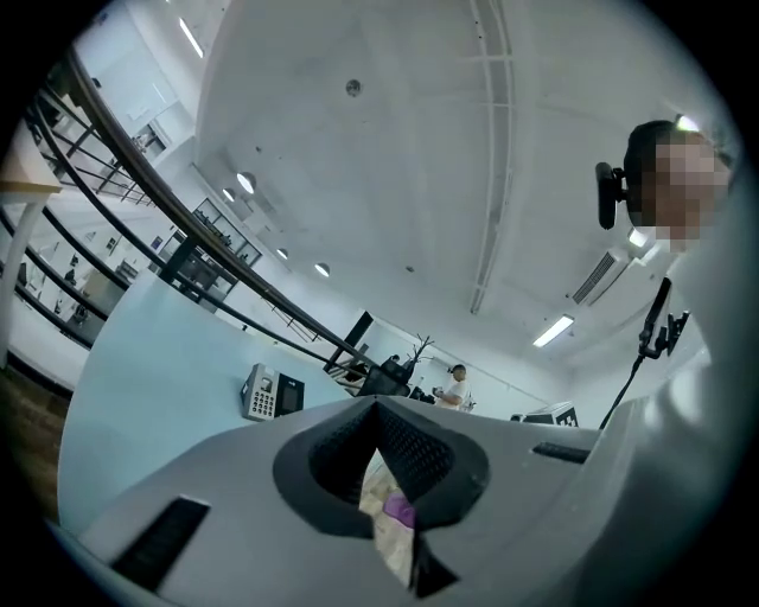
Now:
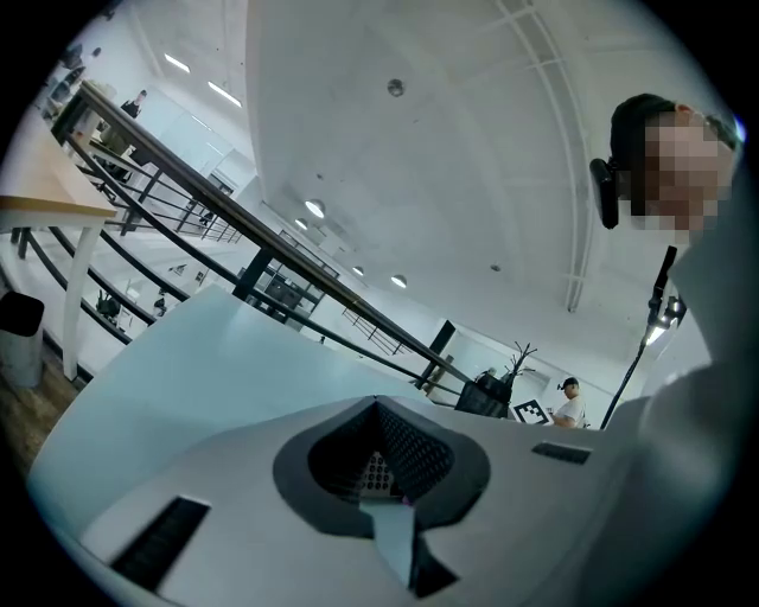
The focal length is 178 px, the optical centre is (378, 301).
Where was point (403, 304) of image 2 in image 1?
[324, 292]
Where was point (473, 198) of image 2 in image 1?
[400, 204]
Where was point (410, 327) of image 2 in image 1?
[329, 316]
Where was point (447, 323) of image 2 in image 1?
[365, 313]
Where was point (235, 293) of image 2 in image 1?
[161, 276]
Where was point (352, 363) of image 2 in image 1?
[262, 345]
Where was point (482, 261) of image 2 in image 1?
[398, 261]
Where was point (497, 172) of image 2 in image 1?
[426, 186]
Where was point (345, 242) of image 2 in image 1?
[272, 221]
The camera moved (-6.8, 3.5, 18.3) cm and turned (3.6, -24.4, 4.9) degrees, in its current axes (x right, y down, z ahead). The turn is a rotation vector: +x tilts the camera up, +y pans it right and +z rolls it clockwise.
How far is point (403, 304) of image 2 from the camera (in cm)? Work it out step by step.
Same point in image 1: (324, 292)
Lens distortion: small
Without the rotation = (324, 292) rotated by (-3.6, 24.4, -4.9) degrees = (401, 305)
Disparity in x = 401 - 403 = -2 px, too small to triangulate
Depth ≈ 575.4 cm
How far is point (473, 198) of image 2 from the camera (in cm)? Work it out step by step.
Same point in image 1: (400, 204)
Lens distortion: too large to triangulate
Depth ≈ 232.3 cm
